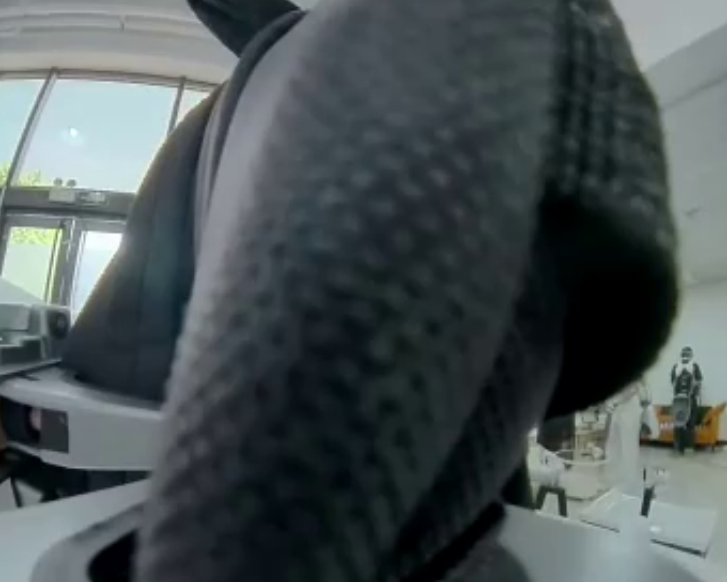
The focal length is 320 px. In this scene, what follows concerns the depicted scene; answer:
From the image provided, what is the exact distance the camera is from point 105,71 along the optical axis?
263.8 centimetres

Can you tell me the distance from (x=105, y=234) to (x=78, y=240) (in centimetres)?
29.7

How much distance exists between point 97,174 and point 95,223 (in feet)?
2.003

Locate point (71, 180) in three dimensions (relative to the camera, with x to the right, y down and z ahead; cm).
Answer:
(-297.7, -120.8, 239.6)

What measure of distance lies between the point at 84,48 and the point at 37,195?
71.17 inches

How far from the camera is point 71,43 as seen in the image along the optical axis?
2.113 m

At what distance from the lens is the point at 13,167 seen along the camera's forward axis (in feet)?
6.553

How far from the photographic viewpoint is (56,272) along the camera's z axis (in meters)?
2.211

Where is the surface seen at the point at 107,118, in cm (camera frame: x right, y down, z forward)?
(-280.3, -203.7, 267.2)

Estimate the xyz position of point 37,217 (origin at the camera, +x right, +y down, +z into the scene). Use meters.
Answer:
(-3.214, -0.790, 2.161)

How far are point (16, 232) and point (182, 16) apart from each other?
114.82 inches

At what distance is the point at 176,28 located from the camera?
262.6 centimetres

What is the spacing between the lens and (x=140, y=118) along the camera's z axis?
2.861m

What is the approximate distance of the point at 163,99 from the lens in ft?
9.921

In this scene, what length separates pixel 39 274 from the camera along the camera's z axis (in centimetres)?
214.7

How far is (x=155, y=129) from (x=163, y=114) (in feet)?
0.782

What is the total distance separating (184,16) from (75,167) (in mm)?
2046

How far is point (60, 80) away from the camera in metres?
2.373
